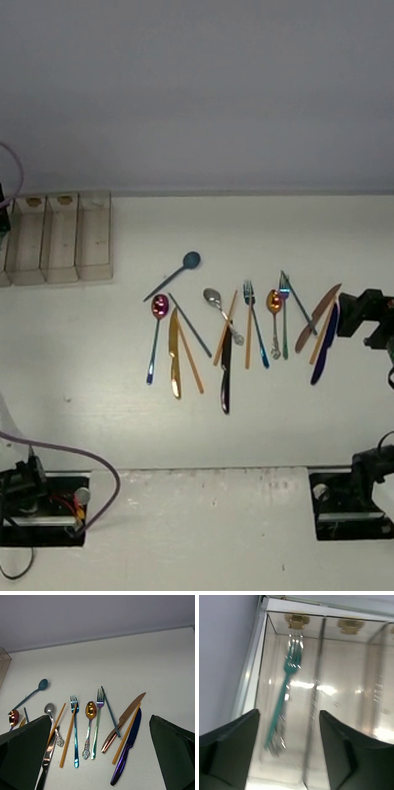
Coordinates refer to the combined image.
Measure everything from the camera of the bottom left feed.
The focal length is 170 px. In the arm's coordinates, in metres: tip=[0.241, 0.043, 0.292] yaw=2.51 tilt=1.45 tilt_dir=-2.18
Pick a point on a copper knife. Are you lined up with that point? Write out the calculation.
Copper knife: pixel (127, 717)
Going straight down, the gripper lands at: (124, 773)
Offset right in the image ~ 0.020 m
Offset up in the image ~ 0.144 m
Image right, in the arm's axes = (cos(yaw), sin(yaw)) = (cos(2.51), sin(2.51)) = (-0.807, 0.590)
Image up, in the arm's axes = (-sin(yaw), cos(yaw)) = (-0.590, -0.807)
Move = offset right * image right + offset up * image up = 0.020 * (-0.807, 0.590) + 0.144 * (-0.590, -0.807) = (-0.101, -0.104) m
Target = tip + move = (0.241, 0.043) + (-0.101, -0.104) = (0.140, -0.061) m
Length of the move = sqrt((-0.101)**2 + (-0.104)**2) = 0.145 m
Lined up (within 0.02 m)? 0.145 >= 0.02, so no
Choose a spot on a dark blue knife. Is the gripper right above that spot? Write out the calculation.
Dark blue knife: pixel (133, 732)
Going straight down, the gripper lands at: (124, 773)
Offset right in the image ~ 0.033 m
Offset up in the image ~ 0.099 m
Image right, in the arm's axes = (cos(yaw), sin(yaw)) = (cos(2.51), sin(2.51)) = (-0.807, 0.590)
Image up, in the arm's axes = (-sin(yaw), cos(yaw)) = (-0.590, -0.807)
Move = offset right * image right + offset up * image up = 0.033 * (-0.807, 0.590) + 0.099 * (-0.590, -0.807) = (-0.085, -0.060) m
Target = tip + move = (0.241, 0.043) + (-0.085, -0.060) = (0.156, -0.017) m
Length of the move = sqrt((-0.085)**2 + (-0.060)**2) = 0.104 m
Lined up (within 0.02 m)? 0.104 >= 0.02, so no
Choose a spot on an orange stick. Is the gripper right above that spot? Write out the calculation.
Orange stick: pixel (125, 734)
Going straight down, the gripper lands at: (124, 773)
Offset right in the image ~ 0.011 m
Offset up in the image ~ 0.093 m
Image right, in the arm's axes = (cos(yaw), sin(yaw)) = (cos(2.51), sin(2.51)) = (-0.807, 0.590)
Image up, in the arm's axes = (-sin(yaw), cos(yaw)) = (-0.590, -0.807)
Move = offset right * image right + offset up * image up = 0.011 * (-0.807, 0.590) + 0.093 * (-0.590, -0.807) = (-0.064, -0.069) m
Target = tip + move = (0.241, 0.043) + (-0.064, -0.069) = (0.177, -0.026) m
Length of the move = sqrt((-0.064)**2 + (-0.069)**2) = 0.094 m
Lined up (within 0.02 m)? 0.094 >= 0.02, so no
